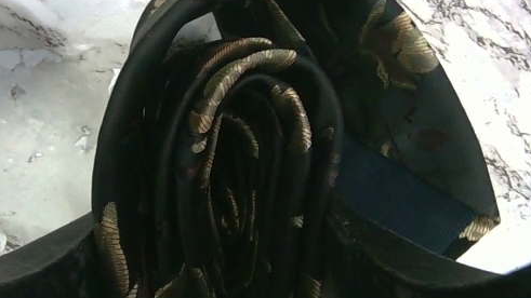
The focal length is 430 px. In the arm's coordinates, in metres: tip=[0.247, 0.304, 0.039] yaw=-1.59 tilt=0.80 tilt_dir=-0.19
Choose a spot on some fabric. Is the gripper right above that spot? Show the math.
Fabric: at (227, 133)
Going straight down, the gripper lands at: (227, 191)
Offset right in the picture ≈ -0.003 m
Offset up in the picture ≈ 0.023 m
Picture right, in the arm's axes = (cos(yaw), sin(yaw)) = (cos(-1.59), sin(-1.59)) = (-0.019, -1.000)
Picture up, in the arm's axes = (-sin(yaw), cos(yaw)) = (1.000, -0.019)
Move = offset right × picture right + offset up × picture up = -0.003 × (-0.019, -1.000) + 0.023 × (1.000, -0.019) = (0.023, 0.003) m
Goal = tip + move = (0.247, 0.304) + (0.023, 0.003) = (0.270, 0.307) m
Distance to move = √(0.023² + 0.003²) = 0.023 m
Lined up (within 0.02 m)? 0.023 ≥ 0.02, so no
